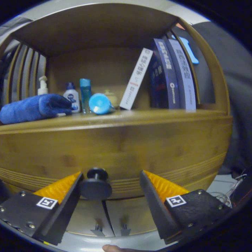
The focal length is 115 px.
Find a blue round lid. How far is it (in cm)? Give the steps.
Location: (100, 104)
Edges: (88, 103), (110, 103)
Size in the image = 110 - 88 = 22 px
Real size ~ 3.4 cm
Depth = focal length * real size / size in the image = 115 * 3.4 / 22 = 17.8 cm
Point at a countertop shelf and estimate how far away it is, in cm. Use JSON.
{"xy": [131, 117], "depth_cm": 13.5}
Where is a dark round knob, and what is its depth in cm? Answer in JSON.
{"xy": [96, 184], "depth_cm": 10.8}
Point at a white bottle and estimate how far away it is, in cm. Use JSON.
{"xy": [71, 96], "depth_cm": 38.9}
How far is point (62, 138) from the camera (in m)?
0.132
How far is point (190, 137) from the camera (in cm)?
14.0
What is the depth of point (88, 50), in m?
0.406
